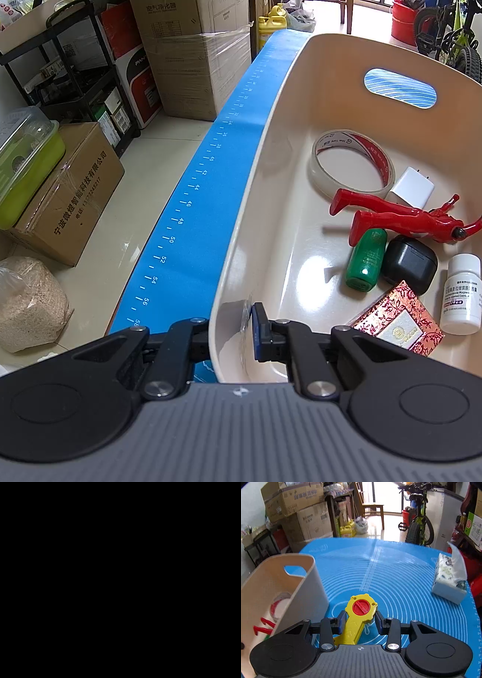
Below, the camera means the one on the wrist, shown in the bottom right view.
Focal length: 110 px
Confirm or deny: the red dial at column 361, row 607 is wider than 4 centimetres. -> Nope
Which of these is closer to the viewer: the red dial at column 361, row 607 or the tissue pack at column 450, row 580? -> The red dial is in front.
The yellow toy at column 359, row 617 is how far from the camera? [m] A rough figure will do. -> 0.13 metres.
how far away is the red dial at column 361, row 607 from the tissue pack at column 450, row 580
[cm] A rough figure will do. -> About 22 centimetres.
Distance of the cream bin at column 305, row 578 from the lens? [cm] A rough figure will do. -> 14 centimetres or so.
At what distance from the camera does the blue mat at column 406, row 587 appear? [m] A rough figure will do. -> Somewhere near 0.26 metres.
